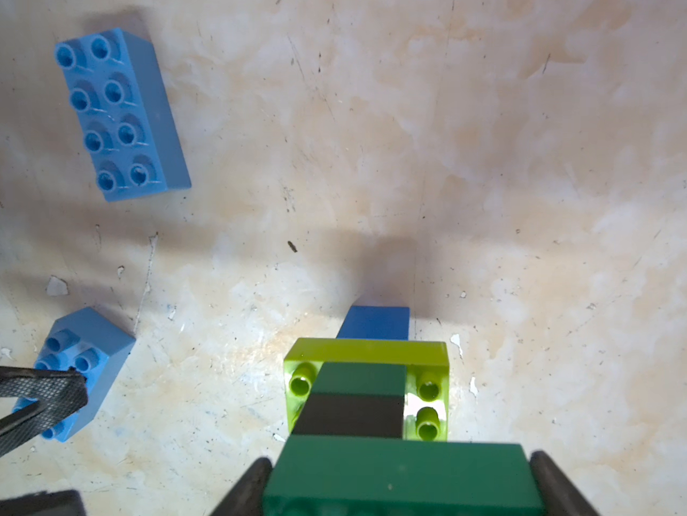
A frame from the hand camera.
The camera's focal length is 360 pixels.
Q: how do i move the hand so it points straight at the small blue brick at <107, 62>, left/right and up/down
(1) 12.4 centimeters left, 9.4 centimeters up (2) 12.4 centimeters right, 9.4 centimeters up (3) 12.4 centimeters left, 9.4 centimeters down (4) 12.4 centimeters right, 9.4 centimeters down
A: (1)
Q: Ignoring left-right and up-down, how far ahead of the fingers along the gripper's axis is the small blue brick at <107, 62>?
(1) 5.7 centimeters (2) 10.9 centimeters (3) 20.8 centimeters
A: (2)
